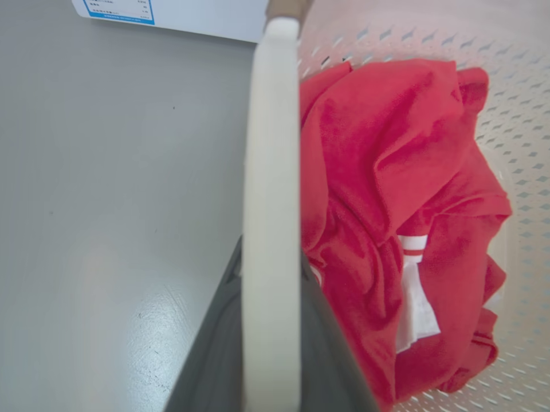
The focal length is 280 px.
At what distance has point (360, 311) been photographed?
0.472ft

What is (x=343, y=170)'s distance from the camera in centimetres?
13.4

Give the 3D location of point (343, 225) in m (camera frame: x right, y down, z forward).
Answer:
(0.034, 0.010, 0.139)

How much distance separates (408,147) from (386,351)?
103 mm

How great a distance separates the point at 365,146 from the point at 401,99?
0.087 ft

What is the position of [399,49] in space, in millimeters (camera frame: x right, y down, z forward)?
(60, -75, 130)

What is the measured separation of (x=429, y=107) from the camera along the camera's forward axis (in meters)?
0.13

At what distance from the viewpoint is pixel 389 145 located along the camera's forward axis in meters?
0.13

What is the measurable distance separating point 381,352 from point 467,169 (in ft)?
0.34

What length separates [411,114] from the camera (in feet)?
0.41

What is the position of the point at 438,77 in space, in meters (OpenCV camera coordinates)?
(0.076, -0.060, 0.126)

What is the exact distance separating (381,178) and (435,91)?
47mm

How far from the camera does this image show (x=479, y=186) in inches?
5.66

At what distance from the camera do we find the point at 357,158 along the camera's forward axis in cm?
13.3

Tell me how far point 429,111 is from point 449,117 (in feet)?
0.06

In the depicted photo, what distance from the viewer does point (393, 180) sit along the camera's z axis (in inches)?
5.10

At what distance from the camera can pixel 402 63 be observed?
0.13 m
